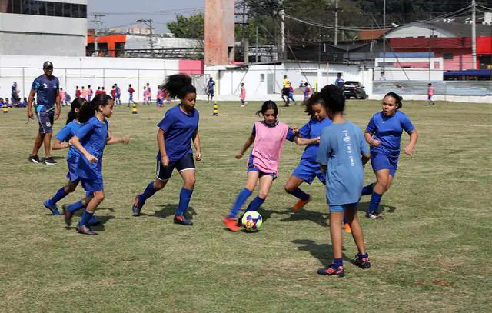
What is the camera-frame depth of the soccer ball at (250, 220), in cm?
881.2
